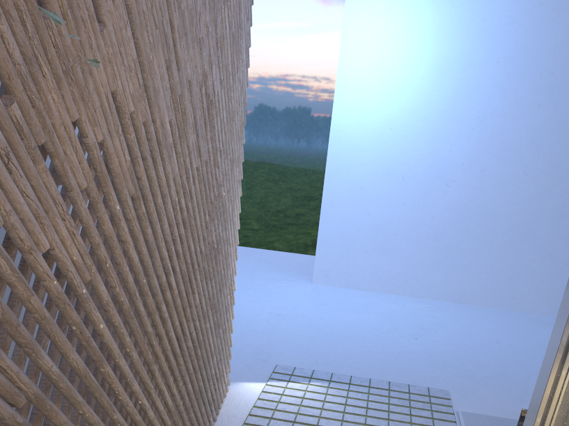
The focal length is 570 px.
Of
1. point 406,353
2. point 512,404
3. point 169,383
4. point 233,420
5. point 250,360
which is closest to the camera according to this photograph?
point 169,383

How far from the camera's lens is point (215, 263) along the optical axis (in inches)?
138

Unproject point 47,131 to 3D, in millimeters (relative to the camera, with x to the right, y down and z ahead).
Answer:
(-472, -148, 1271)

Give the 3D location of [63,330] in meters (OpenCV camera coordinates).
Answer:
(-0.56, 0.29, 1.45)

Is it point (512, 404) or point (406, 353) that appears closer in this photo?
point (512, 404)

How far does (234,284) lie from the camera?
4.38 m

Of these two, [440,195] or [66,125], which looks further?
[440,195]

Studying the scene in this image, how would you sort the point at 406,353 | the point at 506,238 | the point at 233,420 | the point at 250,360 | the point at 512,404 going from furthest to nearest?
the point at 506,238
the point at 406,353
the point at 250,360
the point at 512,404
the point at 233,420

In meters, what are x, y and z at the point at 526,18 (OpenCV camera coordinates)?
(2.91, -2.17, 8.19)

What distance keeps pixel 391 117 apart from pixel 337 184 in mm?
1063

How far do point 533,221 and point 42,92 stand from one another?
8032mm

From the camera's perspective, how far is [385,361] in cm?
557

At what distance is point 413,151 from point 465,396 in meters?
4.34

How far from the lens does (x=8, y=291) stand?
3.32 metres

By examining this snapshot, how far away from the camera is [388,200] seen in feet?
28.2

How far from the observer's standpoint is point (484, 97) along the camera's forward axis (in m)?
8.32

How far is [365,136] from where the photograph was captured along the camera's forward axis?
339 inches

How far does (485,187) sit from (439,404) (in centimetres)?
445

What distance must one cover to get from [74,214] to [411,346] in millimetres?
5167

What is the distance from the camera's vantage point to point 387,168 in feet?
28.2

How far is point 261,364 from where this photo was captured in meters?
5.15

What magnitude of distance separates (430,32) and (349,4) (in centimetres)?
107

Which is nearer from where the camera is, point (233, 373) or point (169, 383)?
point (169, 383)
